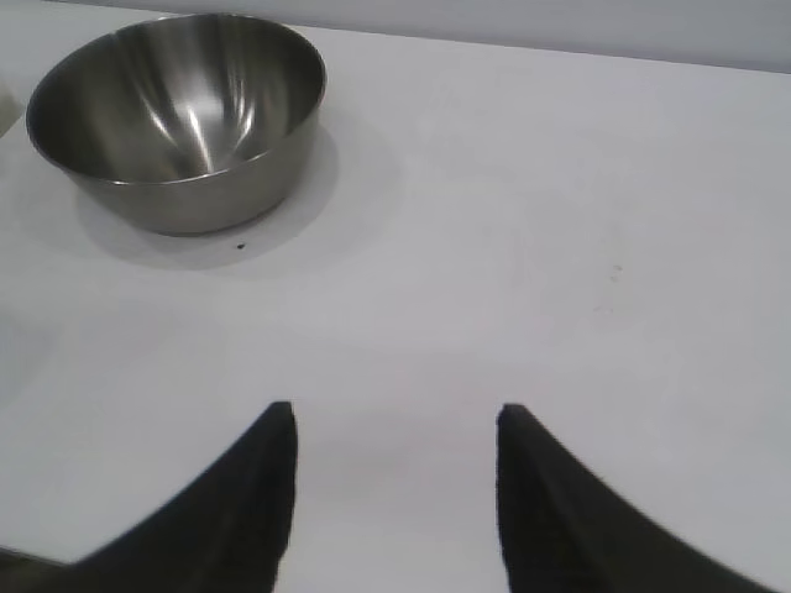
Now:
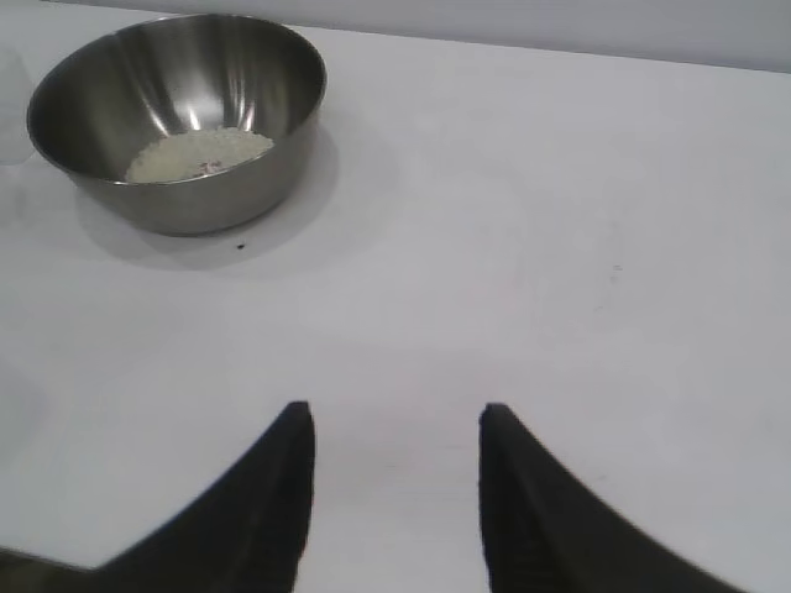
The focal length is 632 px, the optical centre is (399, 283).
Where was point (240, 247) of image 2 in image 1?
[240, 247]
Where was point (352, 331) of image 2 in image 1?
[352, 331]
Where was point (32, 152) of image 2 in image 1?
[32, 151]
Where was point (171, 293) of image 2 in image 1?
[170, 293]
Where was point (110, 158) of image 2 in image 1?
[110, 158]
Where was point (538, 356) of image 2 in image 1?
[538, 356]
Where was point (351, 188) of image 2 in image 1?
[351, 188]
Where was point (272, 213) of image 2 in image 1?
[272, 213]
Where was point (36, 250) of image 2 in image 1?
[35, 249]
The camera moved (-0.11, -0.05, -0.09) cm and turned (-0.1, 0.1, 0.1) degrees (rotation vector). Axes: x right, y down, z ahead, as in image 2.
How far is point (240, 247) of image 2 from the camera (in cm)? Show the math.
In image 1: (240, 247)
Lens distortion: small
Corrected for the turn = (240, 247) rotated by (0.1, -0.1, -0.1) degrees = (239, 246)
Parallax in x = 239 − 240 = -1 px, too small to triangulate
Depth ≈ 43.9 cm
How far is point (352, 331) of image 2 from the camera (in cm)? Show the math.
In image 1: (352, 331)
Lens distortion: small
Corrected for the turn = (352, 331) rotated by (0.1, -0.1, -0.1) degrees = (351, 330)
Parallax in x = 351 − 352 = -1 px, too small to triangulate
Depth ≈ 39.0 cm
